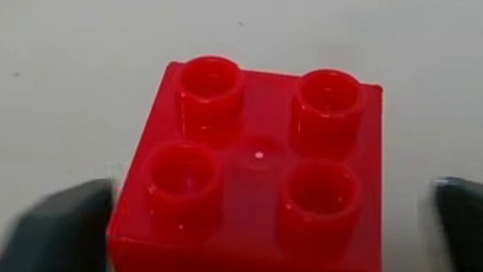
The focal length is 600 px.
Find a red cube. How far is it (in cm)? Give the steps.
Location: (246, 227)
Edge pixels: (117, 202), (379, 239)
Apparent span = √((379 - 117)² + (239 - 202)²) = 265 px
Physical span ≈ 3.2 cm
Distance = focal length × physical span / apparent span = 600 × 3.2 / 265 = 7.2 cm
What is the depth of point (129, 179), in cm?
7.6
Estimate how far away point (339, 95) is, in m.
0.080
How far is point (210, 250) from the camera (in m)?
0.069
